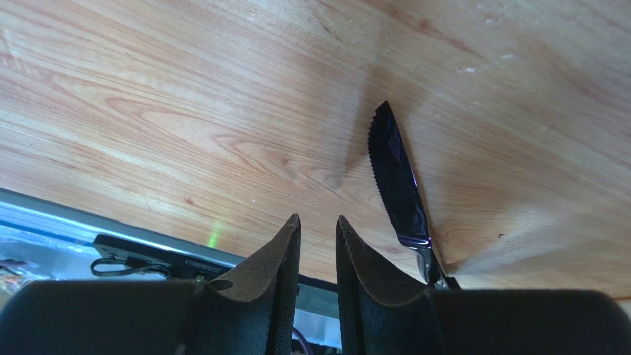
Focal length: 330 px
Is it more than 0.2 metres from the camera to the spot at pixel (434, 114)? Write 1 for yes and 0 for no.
0
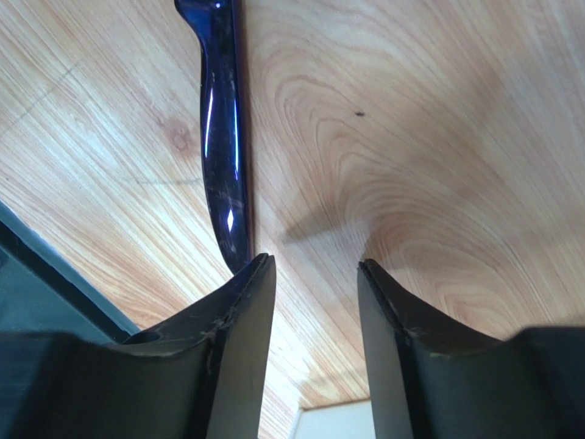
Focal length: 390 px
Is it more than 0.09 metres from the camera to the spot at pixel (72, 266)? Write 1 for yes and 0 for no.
1
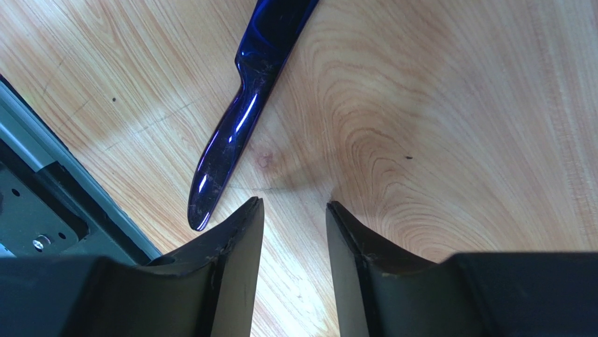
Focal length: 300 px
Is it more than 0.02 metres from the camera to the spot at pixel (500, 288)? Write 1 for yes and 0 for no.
1
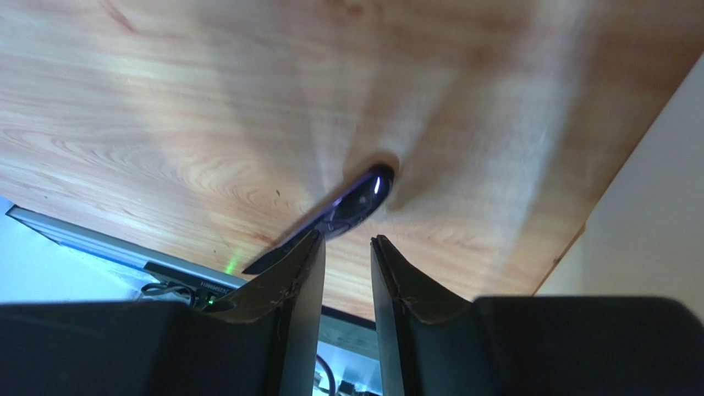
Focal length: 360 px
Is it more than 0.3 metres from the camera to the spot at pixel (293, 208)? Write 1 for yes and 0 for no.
0
